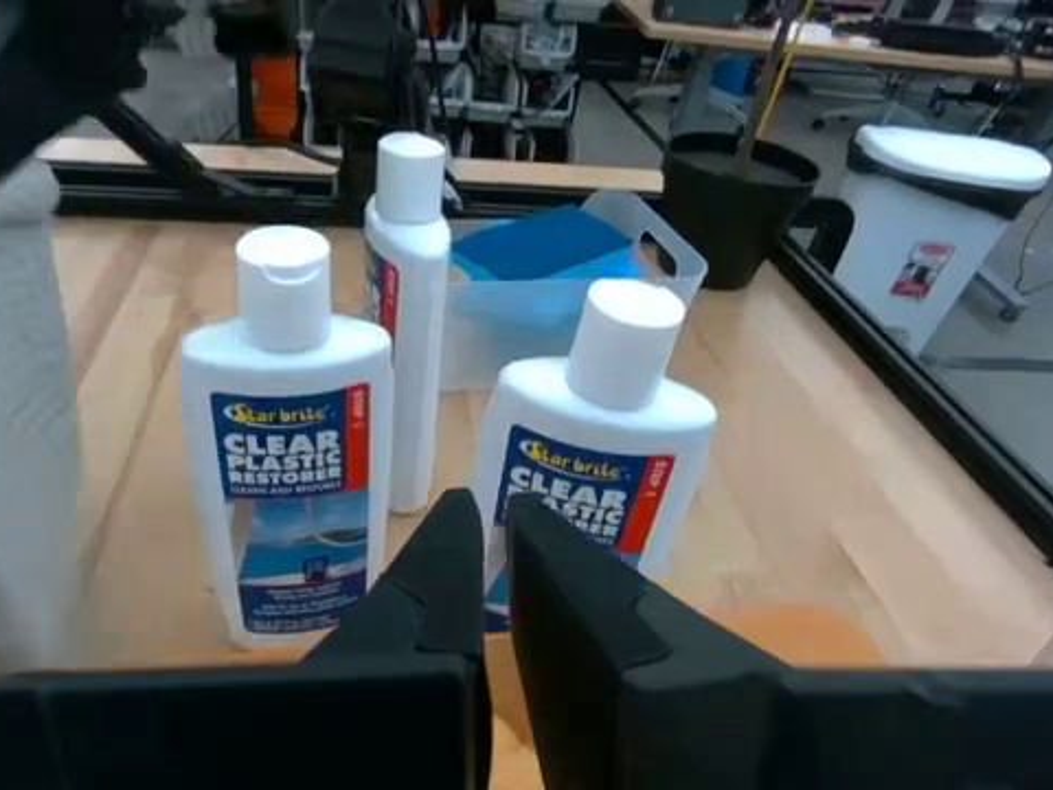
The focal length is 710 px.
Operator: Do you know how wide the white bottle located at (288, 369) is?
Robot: The real-world width of the white bottle located at (288, 369) is close to 0.067 m.
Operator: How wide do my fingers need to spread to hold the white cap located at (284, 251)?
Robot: In reality, the white cap located at (284, 251) is 0.026 m wide.
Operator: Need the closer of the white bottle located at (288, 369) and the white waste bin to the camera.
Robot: Between the white bottle located at (288, 369) and the white waste bin, the one more in the foreground is the white bottle.
